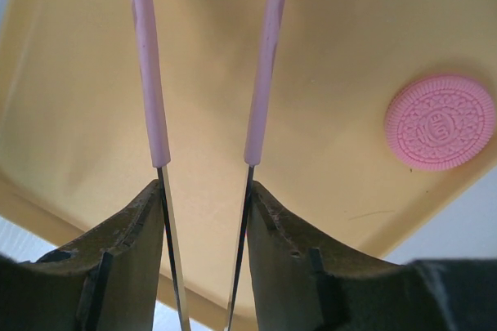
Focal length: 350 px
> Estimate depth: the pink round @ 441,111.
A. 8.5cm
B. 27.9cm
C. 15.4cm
C
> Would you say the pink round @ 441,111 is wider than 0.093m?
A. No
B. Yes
A
